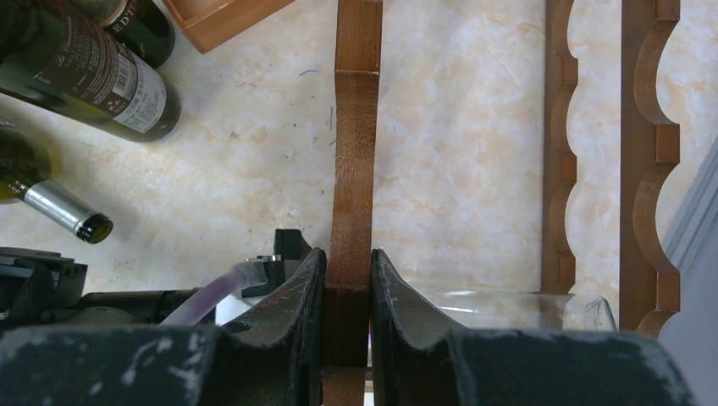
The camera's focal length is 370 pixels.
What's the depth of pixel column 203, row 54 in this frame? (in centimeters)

38.5

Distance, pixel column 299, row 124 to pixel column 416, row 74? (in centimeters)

13.6

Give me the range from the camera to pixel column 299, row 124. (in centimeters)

38.3

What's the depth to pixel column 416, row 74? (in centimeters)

39.0

